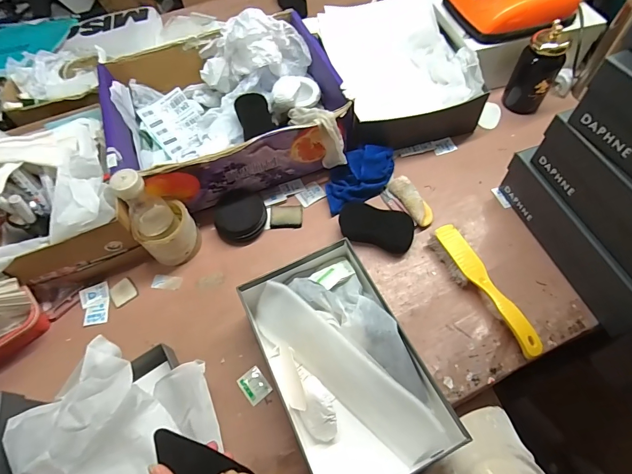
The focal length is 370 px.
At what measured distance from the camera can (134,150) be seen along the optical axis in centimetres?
64.1

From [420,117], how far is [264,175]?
316mm

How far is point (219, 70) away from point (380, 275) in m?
0.501

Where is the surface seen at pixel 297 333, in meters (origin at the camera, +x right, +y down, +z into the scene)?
(-0.027, 0.136, 0.525)

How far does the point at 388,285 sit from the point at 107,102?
568 mm

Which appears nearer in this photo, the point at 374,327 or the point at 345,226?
the point at 374,327

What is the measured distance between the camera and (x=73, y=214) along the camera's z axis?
0.534 meters

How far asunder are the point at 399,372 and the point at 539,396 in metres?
0.754

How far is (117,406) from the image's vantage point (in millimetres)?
435

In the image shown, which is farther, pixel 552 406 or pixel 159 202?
pixel 552 406

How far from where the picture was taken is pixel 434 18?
2.437ft

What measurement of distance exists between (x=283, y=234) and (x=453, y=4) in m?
0.578

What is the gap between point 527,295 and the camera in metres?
0.573

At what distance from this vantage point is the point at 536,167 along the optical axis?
0.568 meters

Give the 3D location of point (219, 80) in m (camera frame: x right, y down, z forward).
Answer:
(-0.192, -0.310, 0.736)

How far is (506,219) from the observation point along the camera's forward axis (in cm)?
64.2

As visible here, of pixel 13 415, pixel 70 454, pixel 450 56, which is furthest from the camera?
pixel 450 56

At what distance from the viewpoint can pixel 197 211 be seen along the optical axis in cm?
68.2

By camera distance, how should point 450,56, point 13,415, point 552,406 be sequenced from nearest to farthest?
point 13,415
point 450,56
point 552,406

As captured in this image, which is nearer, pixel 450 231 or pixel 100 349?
pixel 100 349

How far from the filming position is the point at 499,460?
0.485 meters

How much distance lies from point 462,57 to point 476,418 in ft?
2.071

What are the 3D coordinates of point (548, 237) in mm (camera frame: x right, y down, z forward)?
(371, 1, 585)
